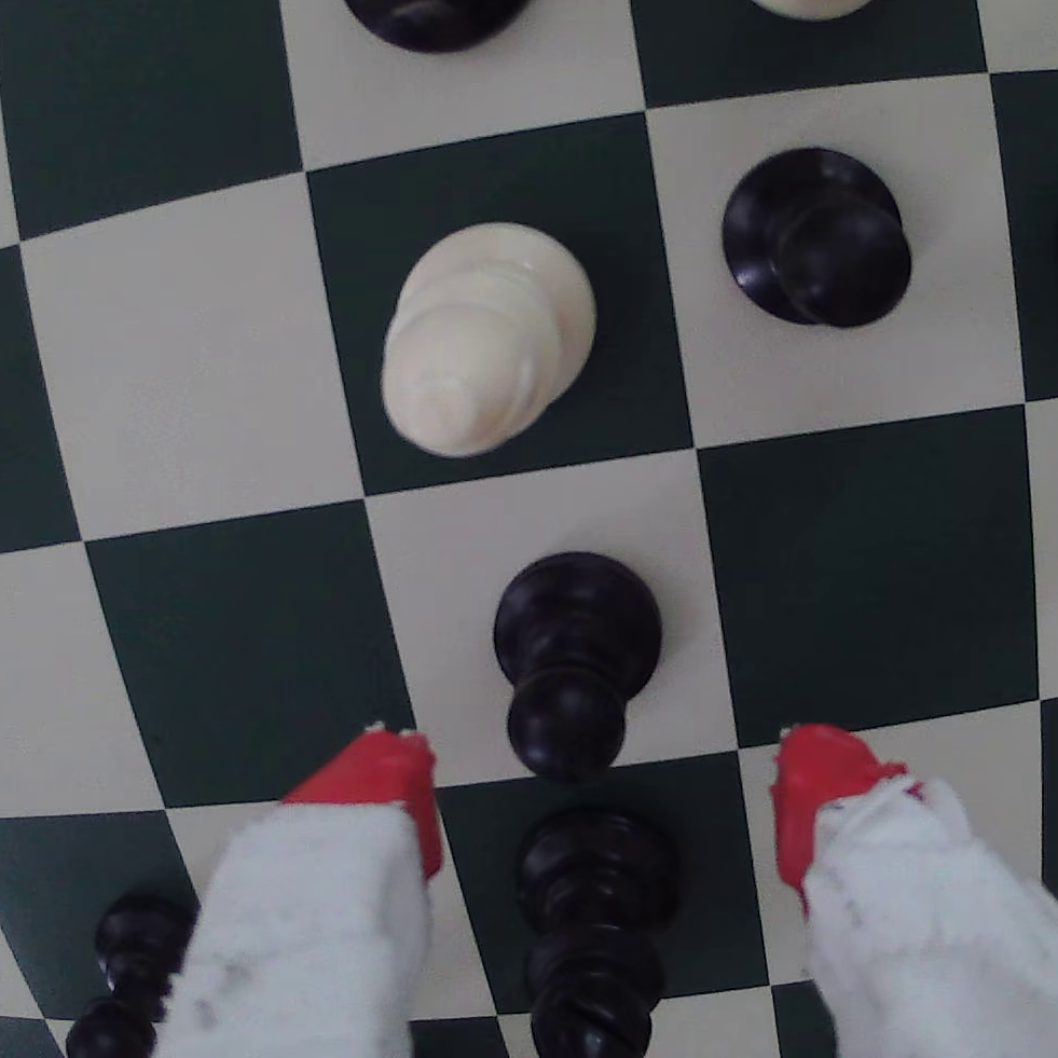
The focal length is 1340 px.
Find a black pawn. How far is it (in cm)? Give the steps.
Pixel: (575, 622)
Opposite edges: (500, 667), (655, 667)
Apparent size = 655 − 500 = 155 px
Physical size ≈ 1.7 cm
Depth = focal length × physical size / apparent size = 1340 × 1.7 / 155 = 14.7 cm
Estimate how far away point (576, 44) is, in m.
0.13
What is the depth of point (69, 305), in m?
0.14
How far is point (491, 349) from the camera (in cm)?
10.6
